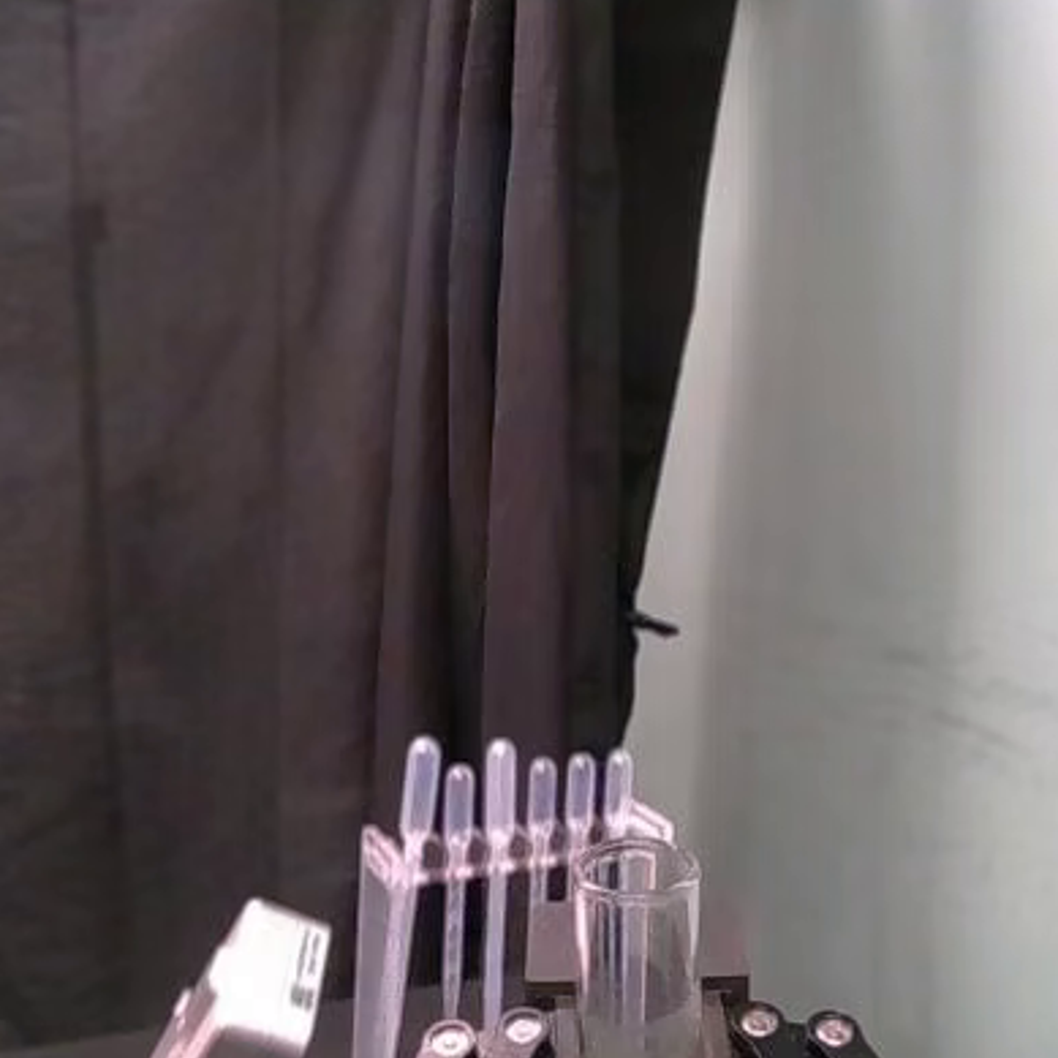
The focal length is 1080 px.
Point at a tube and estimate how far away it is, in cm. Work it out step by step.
Pixel: (640, 996)
Edges: (581, 997), (701, 993)
Span in the image = sqrt((701 - 581)**2 + (997 - 993)**2) = 120 px
Real span ~ 1.6 cm
Distance from the camera = focal length * real span / span in the image = 1080 * 1.6 / 120 = 14.4 cm
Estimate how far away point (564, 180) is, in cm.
90.0
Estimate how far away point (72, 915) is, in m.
1.166
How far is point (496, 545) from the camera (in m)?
0.924
